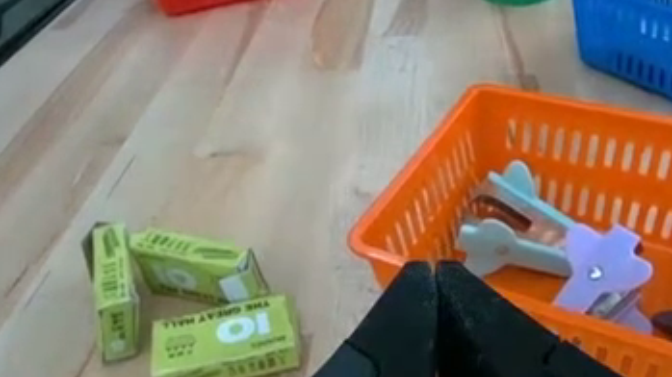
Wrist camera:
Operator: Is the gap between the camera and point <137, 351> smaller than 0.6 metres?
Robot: yes
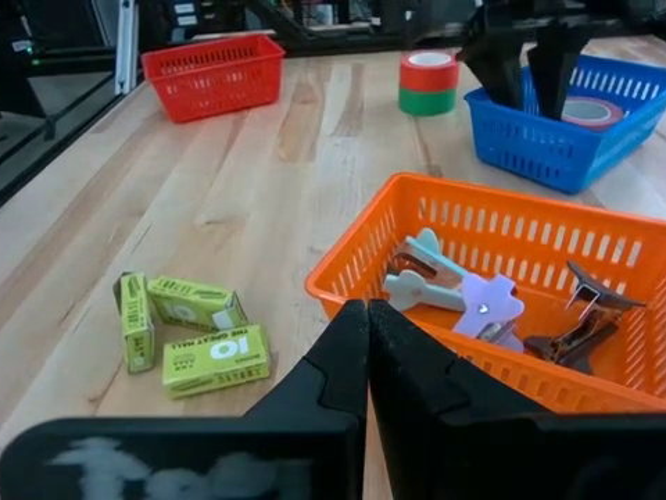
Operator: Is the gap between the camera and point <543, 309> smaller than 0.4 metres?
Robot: yes
